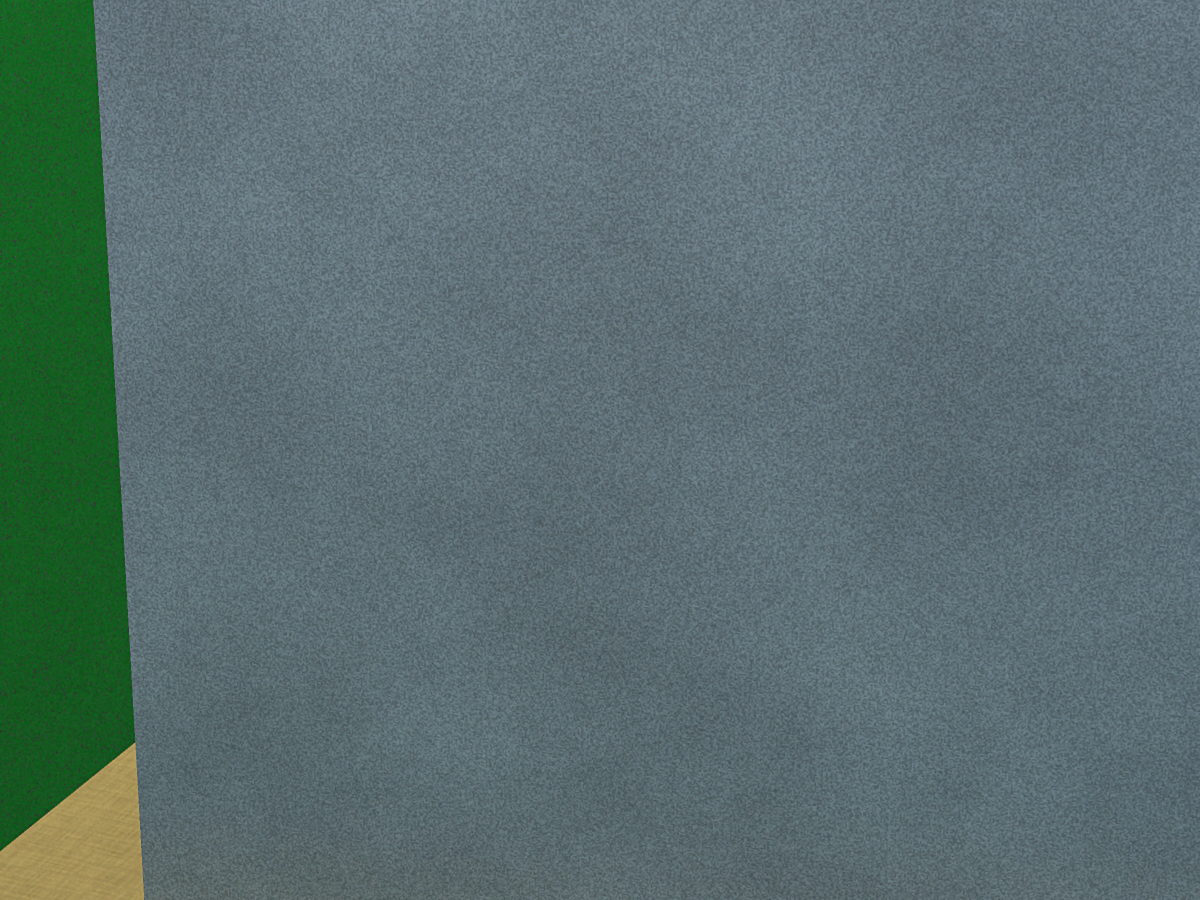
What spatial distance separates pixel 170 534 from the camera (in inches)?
26.18

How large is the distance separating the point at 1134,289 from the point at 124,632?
114.3cm

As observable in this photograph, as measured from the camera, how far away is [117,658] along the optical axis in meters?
1.674

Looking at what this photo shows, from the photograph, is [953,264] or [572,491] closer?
[953,264]

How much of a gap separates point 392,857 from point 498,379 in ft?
0.358

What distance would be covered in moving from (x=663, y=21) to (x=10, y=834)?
108.2 centimetres

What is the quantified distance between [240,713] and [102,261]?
95.3cm

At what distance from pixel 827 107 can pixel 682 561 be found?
9.5 centimetres

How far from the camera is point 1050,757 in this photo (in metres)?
0.628

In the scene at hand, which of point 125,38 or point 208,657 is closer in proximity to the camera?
point 125,38

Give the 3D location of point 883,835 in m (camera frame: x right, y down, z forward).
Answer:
(0.055, 0.074, 0.644)

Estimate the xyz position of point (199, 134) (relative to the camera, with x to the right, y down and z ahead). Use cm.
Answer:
(-7.6, -6.0, 63.1)

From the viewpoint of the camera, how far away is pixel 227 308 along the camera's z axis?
64.3 centimetres

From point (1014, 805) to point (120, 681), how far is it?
1096 millimetres

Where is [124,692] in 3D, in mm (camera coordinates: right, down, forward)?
(-240, 123, 1686)

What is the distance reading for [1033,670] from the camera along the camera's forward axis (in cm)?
62.2

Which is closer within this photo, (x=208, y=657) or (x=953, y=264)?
(x=953, y=264)

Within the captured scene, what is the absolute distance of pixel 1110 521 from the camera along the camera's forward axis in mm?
607

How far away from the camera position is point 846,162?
0.597 meters

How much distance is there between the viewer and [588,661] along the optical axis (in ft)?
2.127

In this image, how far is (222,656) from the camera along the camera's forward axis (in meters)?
0.672
